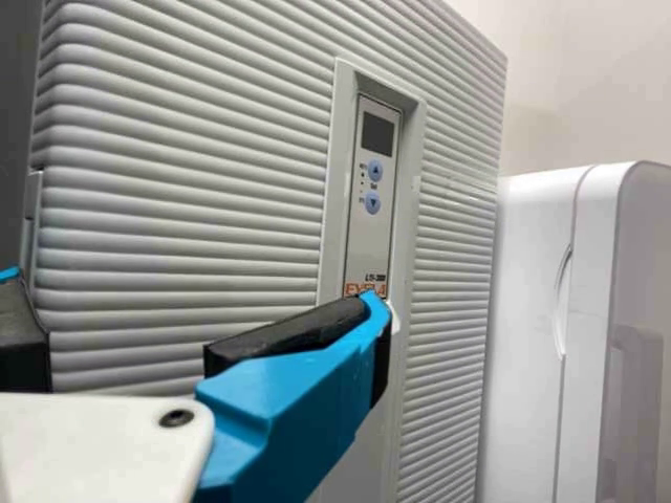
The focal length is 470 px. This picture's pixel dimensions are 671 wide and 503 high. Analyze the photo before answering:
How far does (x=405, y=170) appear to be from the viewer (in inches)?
11.02

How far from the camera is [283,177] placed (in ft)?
0.72

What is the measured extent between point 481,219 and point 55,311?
0.921 feet

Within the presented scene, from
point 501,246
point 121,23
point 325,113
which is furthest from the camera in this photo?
point 501,246

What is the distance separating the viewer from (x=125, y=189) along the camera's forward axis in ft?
0.58

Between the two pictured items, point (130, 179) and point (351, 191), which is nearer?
point (130, 179)

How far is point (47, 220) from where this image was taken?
165 mm

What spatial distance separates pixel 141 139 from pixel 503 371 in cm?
31.0

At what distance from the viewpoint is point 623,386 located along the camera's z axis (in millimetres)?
308

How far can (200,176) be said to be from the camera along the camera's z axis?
19.4 centimetres

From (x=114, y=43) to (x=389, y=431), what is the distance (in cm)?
24.9

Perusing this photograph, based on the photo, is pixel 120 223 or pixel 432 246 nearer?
pixel 120 223

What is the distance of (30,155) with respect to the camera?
0.17 metres

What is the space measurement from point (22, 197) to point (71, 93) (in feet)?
0.15

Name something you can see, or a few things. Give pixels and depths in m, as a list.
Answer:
- incubator door (190,190): 0.191 m
- control panel (370,200): 0.265 m

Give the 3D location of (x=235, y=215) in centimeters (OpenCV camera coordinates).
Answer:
(-4.2, -1.4, 20.6)

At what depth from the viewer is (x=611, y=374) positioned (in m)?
0.30

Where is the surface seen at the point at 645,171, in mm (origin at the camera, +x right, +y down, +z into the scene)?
(213, -52, 322)
